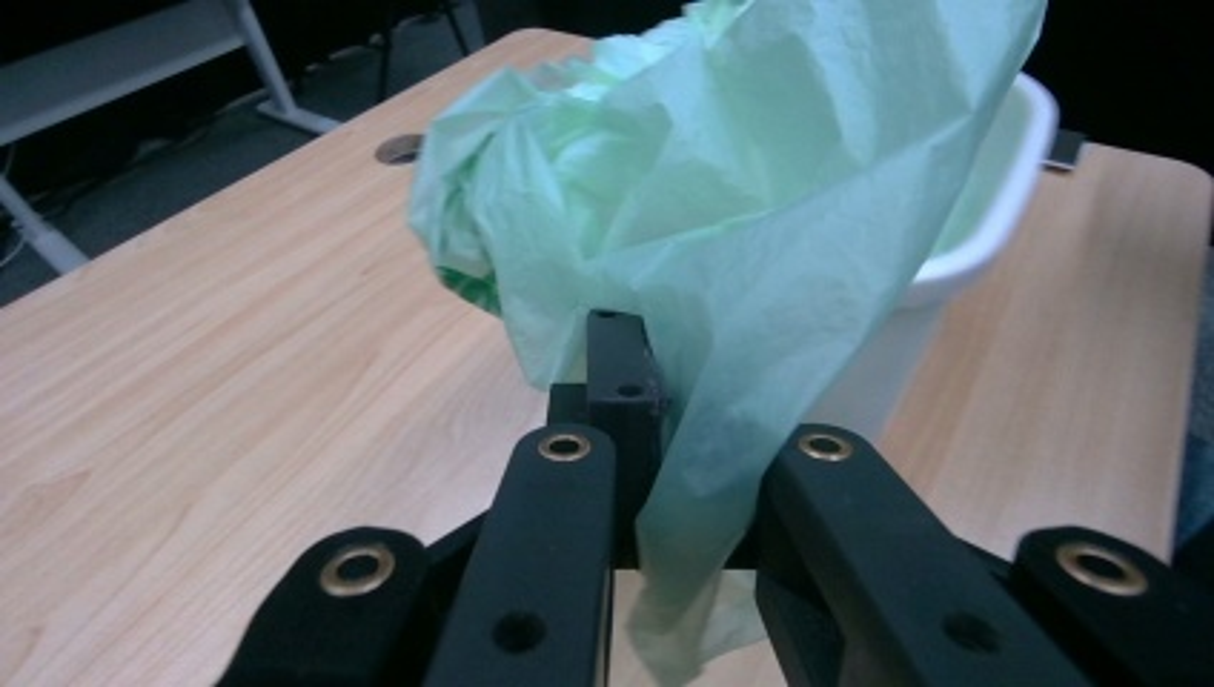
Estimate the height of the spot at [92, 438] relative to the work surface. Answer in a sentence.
It's 0 cm up.

